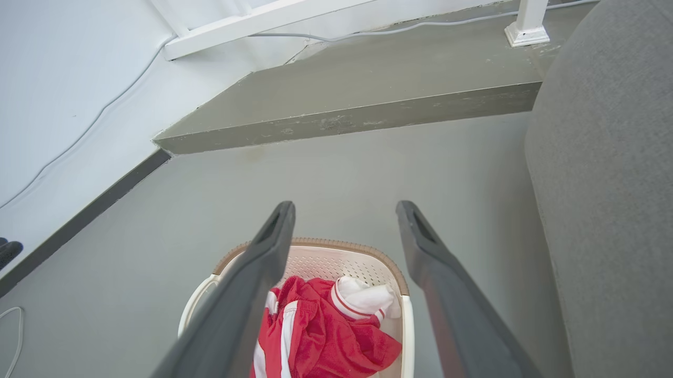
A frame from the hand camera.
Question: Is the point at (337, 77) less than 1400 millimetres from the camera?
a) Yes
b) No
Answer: a) Yes

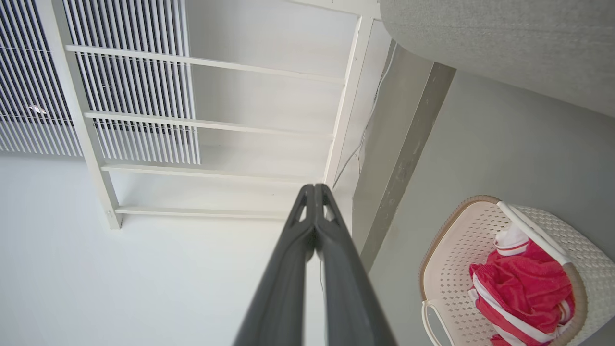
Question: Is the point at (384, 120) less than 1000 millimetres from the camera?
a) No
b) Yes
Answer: b) Yes

